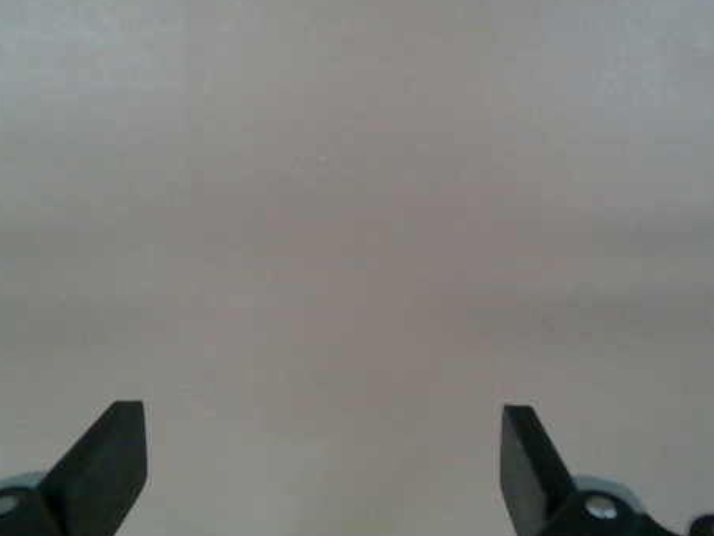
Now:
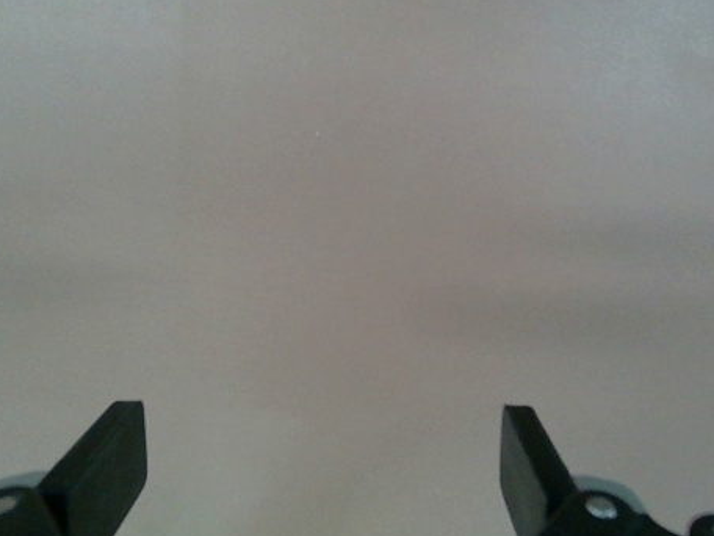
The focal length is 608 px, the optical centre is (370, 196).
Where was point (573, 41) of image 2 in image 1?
[569, 46]
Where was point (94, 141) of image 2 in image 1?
[110, 183]
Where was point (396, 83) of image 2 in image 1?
[397, 103]
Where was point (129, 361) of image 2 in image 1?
[158, 395]
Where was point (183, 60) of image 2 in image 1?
[189, 98]
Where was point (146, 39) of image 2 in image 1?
[152, 81]
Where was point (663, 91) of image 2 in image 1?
[665, 87]
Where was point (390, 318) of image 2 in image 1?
[411, 335]
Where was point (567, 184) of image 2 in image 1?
[576, 188]
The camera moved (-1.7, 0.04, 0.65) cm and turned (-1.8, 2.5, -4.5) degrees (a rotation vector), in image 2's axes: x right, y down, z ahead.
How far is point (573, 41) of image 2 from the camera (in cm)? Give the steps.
Match in image 1: (569, 46)
Lens distortion: small
Without the rotation = (569, 46) rotated by (1.8, -2.5, 4.5) degrees = (553, 43)
Parallax in x = 553 - 573 = -20 px
Pixels from centre = 553 - 370 = 183 px
Depth = (focal length * move right - pixels from centre * move ahead) / parallax = (608 * (-1.7) - 183 * 0.65) / (-20) = (-1033.6 - 118.95) / (-20) = -1152.55 / (-20) = 57.6 cm
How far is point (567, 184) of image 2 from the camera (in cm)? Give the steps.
Match in image 1: (576, 188)
Lens distortion: small
Without the rotation = (576, 188) rotated by (1.8, -2.5, 4.5) degrees = (548, 184)
Parallax in x = 548 - 567 = -19 px
Pixels from centre = 548 - 370 = 178 px
Depth = (focal length * move right - pixels from centre * move ahead) / parallax = (608 * (-1.7) - 178 * 0.65) / (-19) = (-1033.6 - 115.7) / (-19) = -1149.3 / (-19) = 60.5 cm
